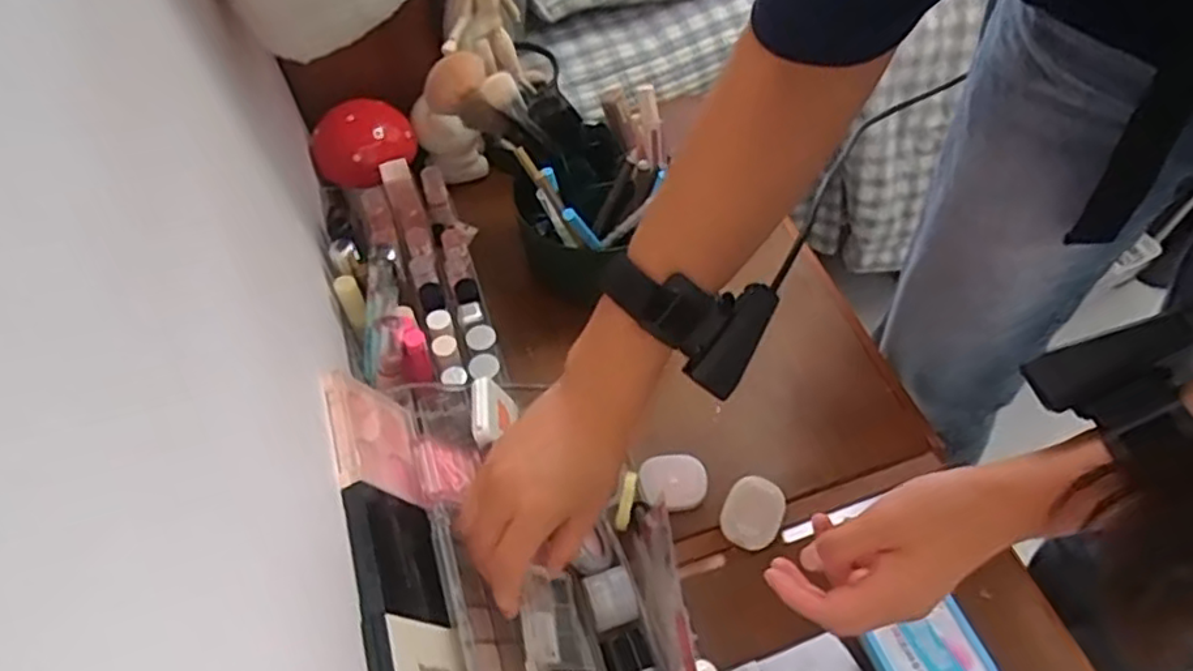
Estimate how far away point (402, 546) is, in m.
0.417
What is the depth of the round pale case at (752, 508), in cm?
55.5
